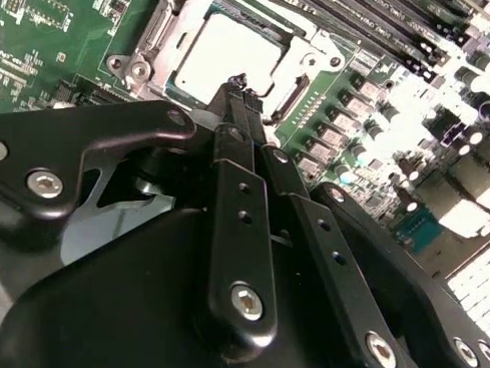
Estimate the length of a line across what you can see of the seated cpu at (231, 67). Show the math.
True size ≈ 4.3 cm
Edges: (192, 45), (268, 89)
Apparent size = √((268 − 192)² + (89 − 45)²) = 88 px
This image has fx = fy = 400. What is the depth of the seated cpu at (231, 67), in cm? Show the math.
Depth = focal length × true size / apparent size = 400 × 4.3 / 88 = 19.5 cm
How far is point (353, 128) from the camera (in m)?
0.21
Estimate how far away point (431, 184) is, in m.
0.22
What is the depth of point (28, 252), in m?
0.07
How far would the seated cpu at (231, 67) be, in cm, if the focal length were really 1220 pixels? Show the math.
Depth = focal length × true size / apparent size = 1220 × 4.3 / 88 = 59.6 cm
